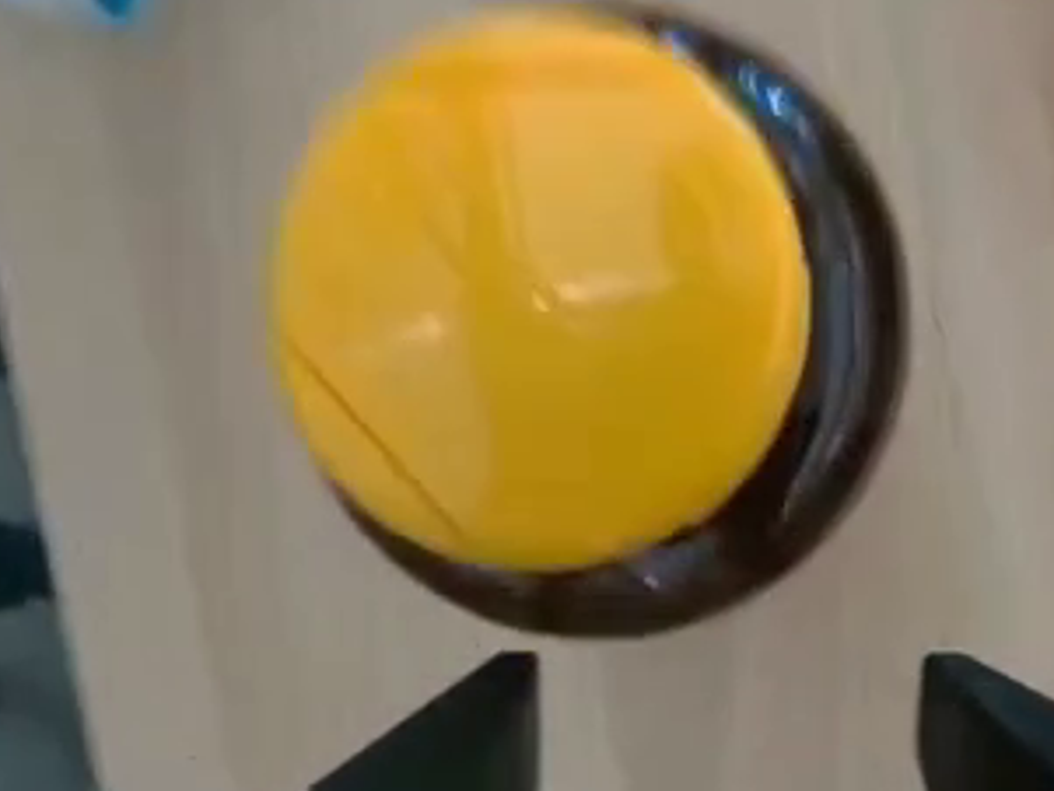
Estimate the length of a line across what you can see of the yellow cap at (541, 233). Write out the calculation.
Physical span ≈ 4.7 cm
Edges: (541, 12), (541, 568)
Apparent span = 568 - 12 = 556 px
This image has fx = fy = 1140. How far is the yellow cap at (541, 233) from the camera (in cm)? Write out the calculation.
Depth = focal length × physical span / apparent span = 1140 × 4.7 / 556 = 9.6 cm
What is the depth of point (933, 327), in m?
0.363
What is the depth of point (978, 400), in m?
0.363
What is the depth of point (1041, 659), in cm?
36.7
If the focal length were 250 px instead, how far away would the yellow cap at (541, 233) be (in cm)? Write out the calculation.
Depth = focal length × physical span / apparent span = 250 × 4.7 / 556 = 2.1 cm
